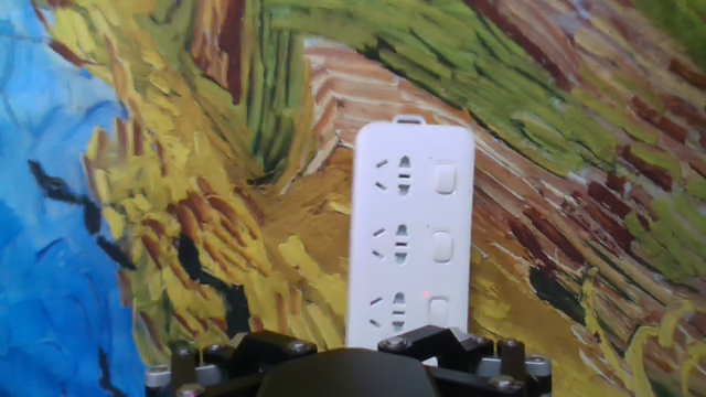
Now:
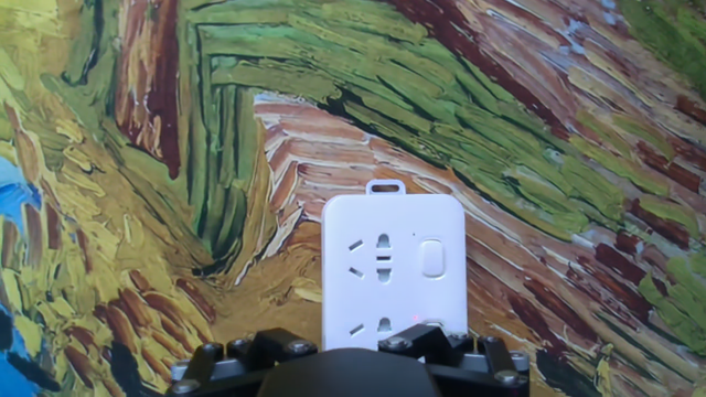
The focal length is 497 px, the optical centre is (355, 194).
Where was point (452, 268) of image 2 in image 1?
[461, 187]
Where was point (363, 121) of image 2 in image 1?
[394, 66]
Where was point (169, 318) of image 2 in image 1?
[227, 217]
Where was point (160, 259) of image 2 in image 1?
[222, 170]
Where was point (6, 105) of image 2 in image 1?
[105, 37]
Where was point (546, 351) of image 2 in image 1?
[538, 269]
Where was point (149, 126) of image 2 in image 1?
[218, 61]
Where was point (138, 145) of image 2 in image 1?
[208, 75]
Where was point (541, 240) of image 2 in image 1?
[540, 176]
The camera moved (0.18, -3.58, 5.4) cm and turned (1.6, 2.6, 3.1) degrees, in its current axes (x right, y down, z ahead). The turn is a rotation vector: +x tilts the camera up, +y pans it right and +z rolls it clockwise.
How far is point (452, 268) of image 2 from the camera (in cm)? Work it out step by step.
In image 1: (461, 187)
Lens distortion: small
With the camera's turn undone = (461, 187) rotated by (-1.6, -2.6, -3.1) degrees = (437, 196)
Shift in y = 196 − 268 = -72 px
Pixels from centre = 196 − 194 = 2 px
Depth = (focal length × move down − pixels from centre × move ahead) / shift = (497 × (-3.58) − 2 × 5.4) / (-72) = (-1779.26 − 10.8) / (-72) = -1790.06 / (-72) = 24.9 cm
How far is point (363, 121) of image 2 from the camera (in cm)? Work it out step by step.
In image 1: (394, 66)
Lens distortion: small
With the camera's turn undone = (394, 66) rotated by (-1.6, -2.6, -3.1) degrees = (365, 80)
Shift in y = 80 − 121 = -41 px
Pixels from centre = 80 − 194 = -114 px
Depth = (focal length × move down − pixels from centre × move ahead) / shift = (497 × (-3.58) − (-114) × 5.4) / (-41) = (-1779.26 − (-615.6)) / (-41) = -1163.66 / (-41) = 28.4 cm
